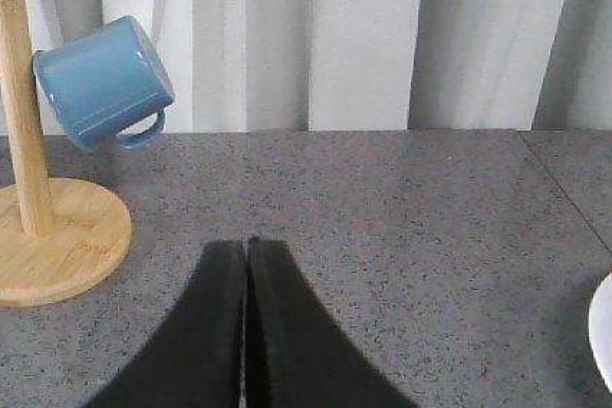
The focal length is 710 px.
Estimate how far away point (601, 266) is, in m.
0.518
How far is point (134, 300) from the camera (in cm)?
47.7
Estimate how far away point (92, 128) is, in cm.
45.3
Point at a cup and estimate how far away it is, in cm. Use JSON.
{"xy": [105, 81], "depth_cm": 44.5}
